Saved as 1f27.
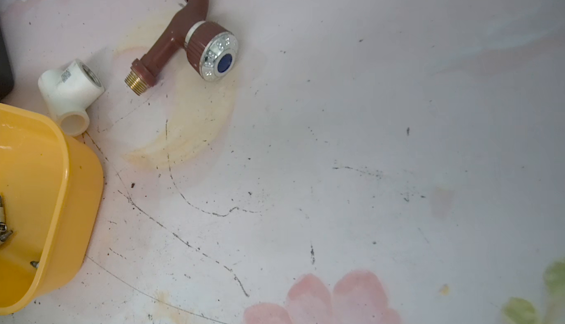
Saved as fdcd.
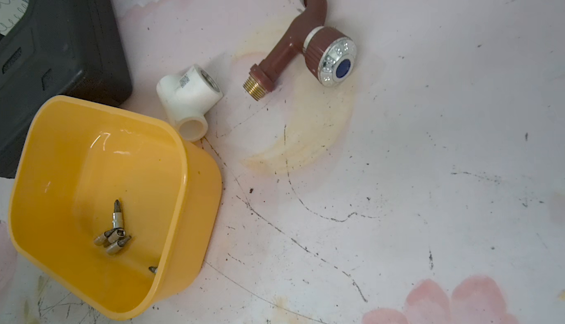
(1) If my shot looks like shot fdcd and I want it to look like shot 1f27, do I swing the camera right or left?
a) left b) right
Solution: b
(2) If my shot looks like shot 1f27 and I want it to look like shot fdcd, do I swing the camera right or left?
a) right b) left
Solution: b
